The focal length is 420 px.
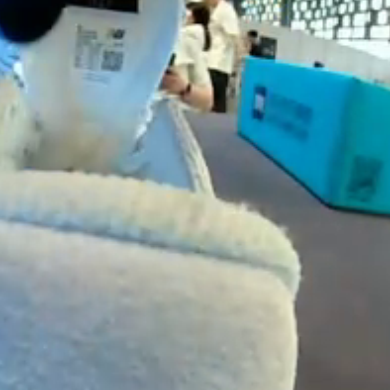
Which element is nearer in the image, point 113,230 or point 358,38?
point 113,230

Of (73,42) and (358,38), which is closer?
(73,42)

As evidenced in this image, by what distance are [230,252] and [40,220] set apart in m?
0.025

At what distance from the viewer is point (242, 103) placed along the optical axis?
72.9cm

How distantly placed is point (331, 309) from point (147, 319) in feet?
0.757

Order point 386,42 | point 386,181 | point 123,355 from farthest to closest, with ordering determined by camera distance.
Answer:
1. point 386,42
2. point 386,181
3. point 123,355

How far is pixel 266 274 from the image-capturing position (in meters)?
0.057

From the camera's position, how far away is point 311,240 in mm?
348

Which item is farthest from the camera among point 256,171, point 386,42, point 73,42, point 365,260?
point 386,42

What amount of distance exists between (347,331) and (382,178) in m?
0.263

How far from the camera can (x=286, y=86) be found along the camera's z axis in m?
0.558

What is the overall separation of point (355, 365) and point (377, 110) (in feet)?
0.969

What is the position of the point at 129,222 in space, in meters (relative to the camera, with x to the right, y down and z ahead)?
(-0.008, 0.004, 0.053)

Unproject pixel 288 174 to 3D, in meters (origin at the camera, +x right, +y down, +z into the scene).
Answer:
(0.121, -0.028, 0.534)

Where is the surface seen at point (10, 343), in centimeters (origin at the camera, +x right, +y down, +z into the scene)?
(-2.2, 1.8, 4.4)

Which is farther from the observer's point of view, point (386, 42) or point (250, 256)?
point (386, 42)

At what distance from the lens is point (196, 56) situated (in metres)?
1.698

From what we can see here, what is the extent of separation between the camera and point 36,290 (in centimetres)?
4.6

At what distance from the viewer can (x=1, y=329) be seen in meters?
0.044

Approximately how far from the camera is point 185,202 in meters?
0.055

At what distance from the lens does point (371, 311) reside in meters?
0.257

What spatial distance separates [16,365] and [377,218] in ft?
1.498

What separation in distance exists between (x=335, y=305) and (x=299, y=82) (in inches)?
13.42
